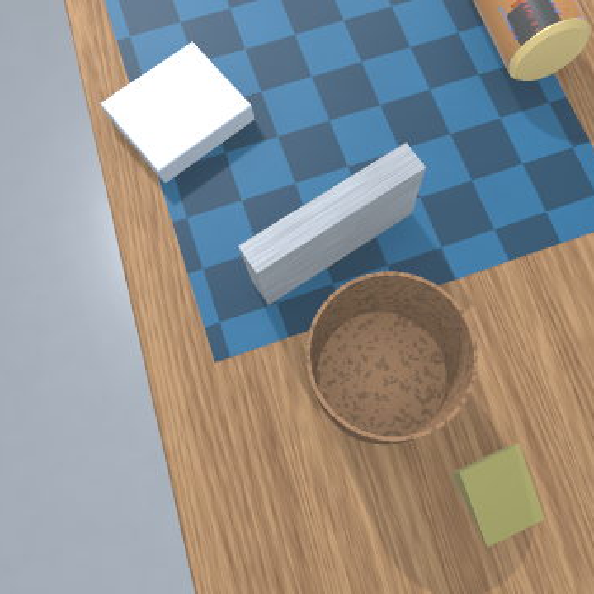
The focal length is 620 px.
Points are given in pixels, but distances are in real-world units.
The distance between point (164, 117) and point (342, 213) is 18 centimetres.
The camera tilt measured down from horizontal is 73°.
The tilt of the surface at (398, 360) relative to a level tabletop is 0°.
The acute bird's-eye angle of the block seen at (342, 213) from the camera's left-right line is 33°.
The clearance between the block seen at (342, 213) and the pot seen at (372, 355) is 4 centimetres.
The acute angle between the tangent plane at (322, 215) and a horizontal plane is 0°.
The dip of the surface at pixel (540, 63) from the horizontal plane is 90°.
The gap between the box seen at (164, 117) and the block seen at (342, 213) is 11 centimetres.
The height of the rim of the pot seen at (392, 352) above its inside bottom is 8 centimetres.
